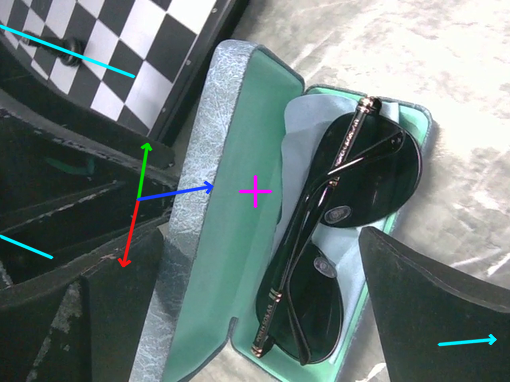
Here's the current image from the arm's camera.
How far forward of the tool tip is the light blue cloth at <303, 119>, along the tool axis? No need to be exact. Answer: Roughly 5 cm.
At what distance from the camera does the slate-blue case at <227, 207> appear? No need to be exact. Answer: About 15 cm.
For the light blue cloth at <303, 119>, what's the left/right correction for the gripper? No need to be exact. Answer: Something like 2 cm right.
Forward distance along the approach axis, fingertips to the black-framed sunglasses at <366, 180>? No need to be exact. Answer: Around 3 cm to go.
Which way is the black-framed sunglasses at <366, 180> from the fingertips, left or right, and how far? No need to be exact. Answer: 5 cm right to line up with the black-framed sunglasses at <366, 180>.
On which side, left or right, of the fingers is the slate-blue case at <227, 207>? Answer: Pretty sure it's left.
